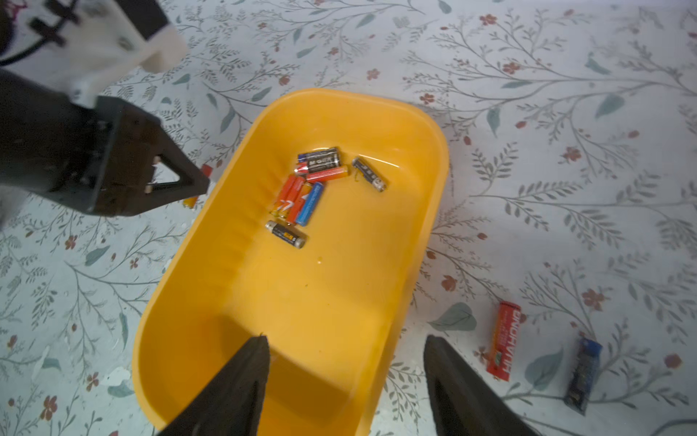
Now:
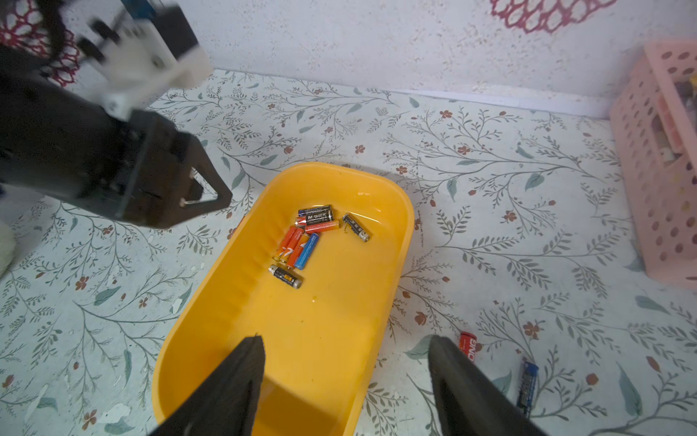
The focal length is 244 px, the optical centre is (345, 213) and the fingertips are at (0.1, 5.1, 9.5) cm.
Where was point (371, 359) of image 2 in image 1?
[390, 334]
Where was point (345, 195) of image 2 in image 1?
[355, 134]
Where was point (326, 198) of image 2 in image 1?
[332, 139]
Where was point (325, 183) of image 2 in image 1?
[329, 120]
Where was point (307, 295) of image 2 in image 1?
[312, 255]
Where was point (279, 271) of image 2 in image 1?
[278, 228]
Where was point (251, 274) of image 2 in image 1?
[245, 232]
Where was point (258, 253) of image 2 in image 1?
[252, 208]
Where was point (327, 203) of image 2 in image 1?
[333, 145]
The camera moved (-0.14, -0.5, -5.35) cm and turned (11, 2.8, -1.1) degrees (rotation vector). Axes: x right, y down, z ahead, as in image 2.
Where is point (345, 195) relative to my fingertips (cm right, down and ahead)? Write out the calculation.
In image 1: (355, 134)
Lens distortion: small, but non-square pixels can throw off triangulation
Depth ≈ 30.0 cm
Right of the camera ≈ 0.1 cm
Down from the camera ≈ -2.1 cm
Offset = (right, down, depth) − fingertips = (0.1, -2.1, 30.0) − (0.1, 5.1, 9.5) = (0.0, -7.2, 20.5) cm
Would closing now pinch that exact spot? no
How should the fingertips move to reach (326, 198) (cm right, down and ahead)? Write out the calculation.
In image 1: (332, 139)
Lens distortion: small, but non-square pixels can throw off triangulation
Depth ≈ 31.4 cm
Right of the camera = (x − centre x) × depth / focal length = (326 − 345) × 31.4 / 244 = -2.4 cm
Down from the camera = (y − centre y) × depth / focal length = (198 − 213) × 31.4 / 244 = -1.9 cm
Offset = (right, down, depth) − fingertips = (-2.4, -1.9, 31.4) − (0.1, 5.1, 9.5) = (-2.5, -7.0, 21.9) cm
Would closing now pinch that exact spot? no
